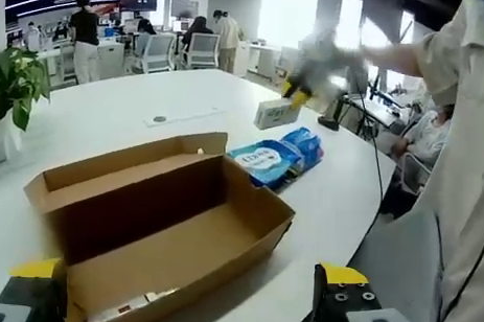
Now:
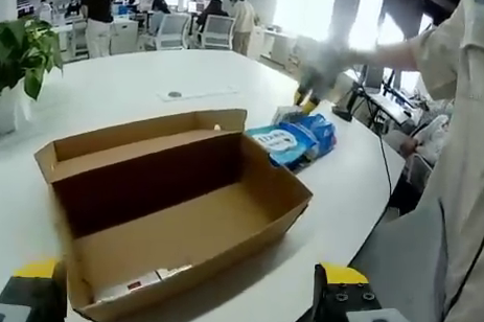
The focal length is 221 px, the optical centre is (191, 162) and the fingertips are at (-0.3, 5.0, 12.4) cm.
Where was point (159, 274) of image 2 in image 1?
[148, 297]
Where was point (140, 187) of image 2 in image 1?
[127, 215]
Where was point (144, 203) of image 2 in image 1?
[133, 229]
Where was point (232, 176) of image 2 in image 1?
[217, 198]
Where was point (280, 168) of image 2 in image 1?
[262, 189]
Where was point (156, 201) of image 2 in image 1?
[144, 226]
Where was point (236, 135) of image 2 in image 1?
[218, 158]
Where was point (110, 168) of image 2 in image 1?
[98, 198]
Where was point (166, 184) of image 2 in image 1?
[152, 210]
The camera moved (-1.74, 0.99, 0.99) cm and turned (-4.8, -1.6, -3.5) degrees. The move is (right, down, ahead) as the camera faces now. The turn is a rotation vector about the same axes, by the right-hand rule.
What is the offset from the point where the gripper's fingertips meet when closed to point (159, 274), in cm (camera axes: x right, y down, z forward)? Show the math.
In image 1: (148, 297)
Lens distortion: too large to triangulate
Depth ≈ 21.7 cm
Right of the camera ≈ -3.4 cm
Down from the camera ≈ 12.1 cm
From the fingertips = (right, down, depth) − fingertips = (-3.4, 12.1, 21.7) − (-0.3, 5.0, 12.4) = (-3.1, 7.1, 9.3) cm
Between the fingers? no
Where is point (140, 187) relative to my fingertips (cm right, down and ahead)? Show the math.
In image 1: (127, 215)
Lens distortion: small
Corrected for the turn = (127, 215) rotated by (4.8, 1.6, 3.5) degrees = (132, 192)
Shift in x = 132 − 140 = -8 px, too small to triangulate
Depth ≈ 29.6 cm
Right of the camera = (x − centre x) × depth / focal length = (140 − 191) × 29.6 / 221 = -6.8 cm
Down from the camera = (y − centre y) × depth / focal length = (187 − 162) × 29.6 / 221 = 3.3 cm
From the fingertips = (right, down, depth) − fingertips = (-6.8, 3.3, 29.6) − (-0.3, 5.0, 12.4) = (-6.5, -1.7, 17.2) cm
Between the fingers? no
